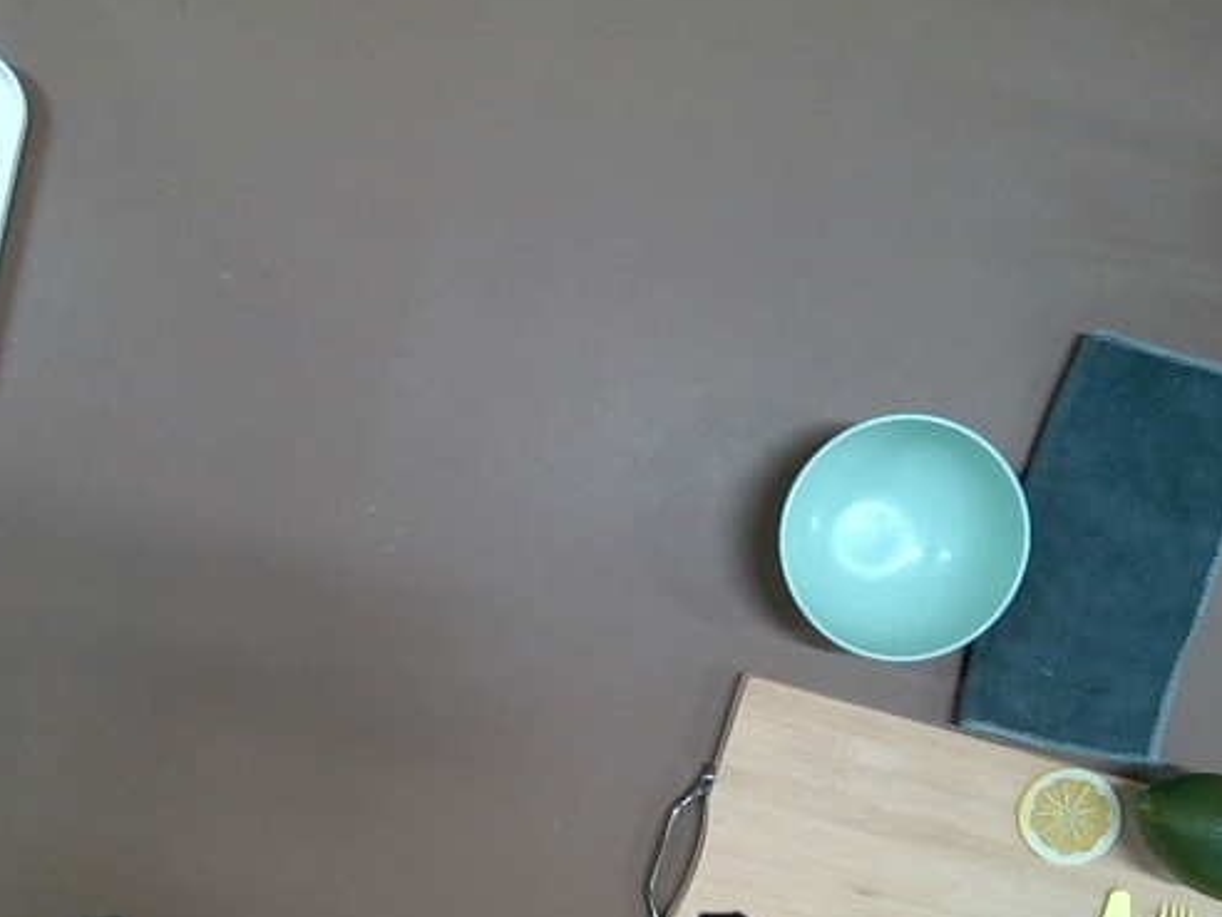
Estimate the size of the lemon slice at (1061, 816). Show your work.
Real size ≈ 5.8 cm
Edge pixels: (1019, 816), (1121, 816)
Apparent size = 1121 − 1019 = 102 px
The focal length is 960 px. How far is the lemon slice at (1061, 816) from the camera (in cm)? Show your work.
Distance = focal length × real size / apparent size = 960 × 5.8 / 102 = 54.6 cm
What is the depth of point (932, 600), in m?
0.544
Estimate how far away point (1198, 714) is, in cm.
56.6
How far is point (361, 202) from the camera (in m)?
0.566
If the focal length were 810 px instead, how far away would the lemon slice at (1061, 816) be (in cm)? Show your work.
Distance = focal length × real size / apparent size = 810 × 5.8 / 102 = 46.1 cm
